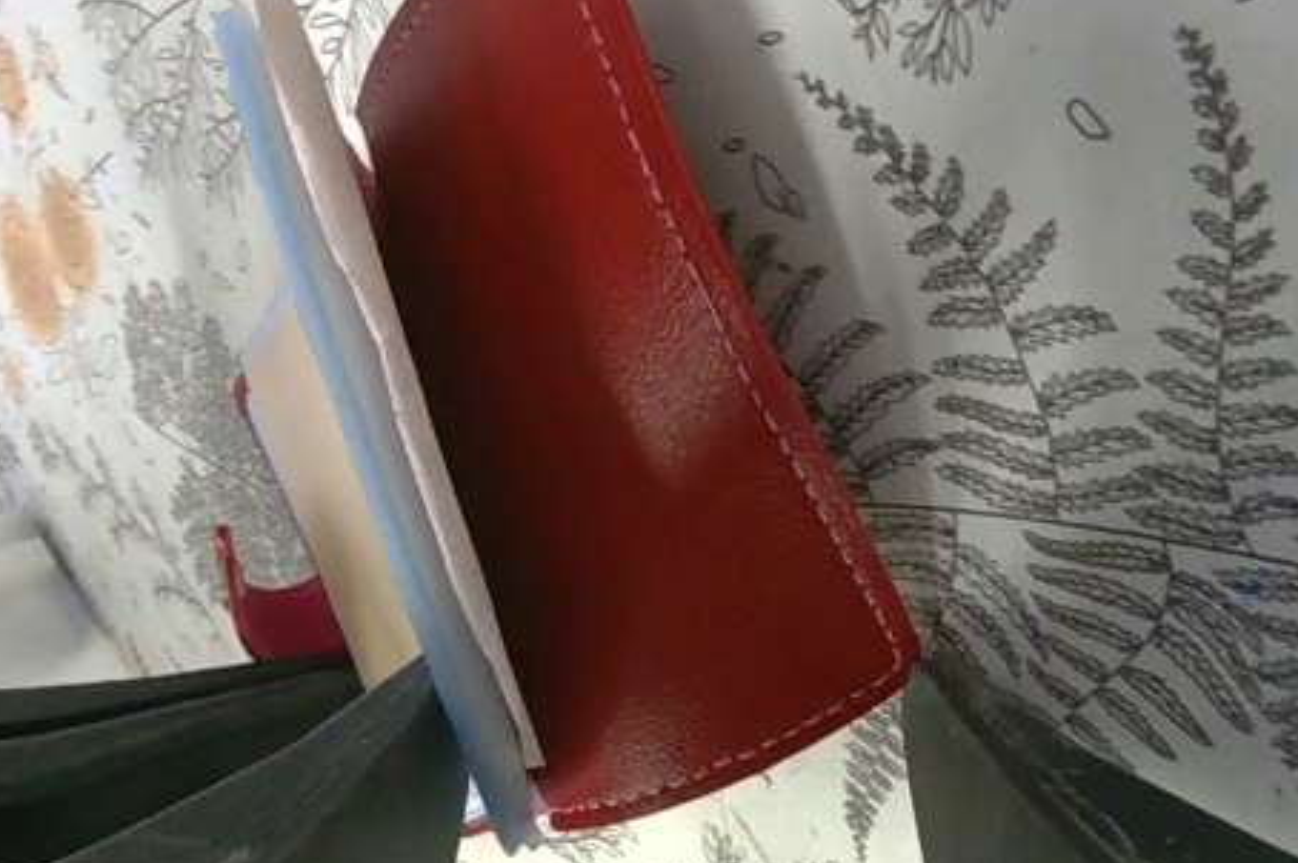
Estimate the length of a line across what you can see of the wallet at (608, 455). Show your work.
Physical size ≈ 10.3 cm
Edges: (407, 0), (750, 773)
Size in the image = √((750 − 407)² + (773 − 0)²) = 846 px
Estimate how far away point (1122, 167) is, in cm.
11.4
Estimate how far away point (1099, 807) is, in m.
0.095
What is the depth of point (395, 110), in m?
0.156
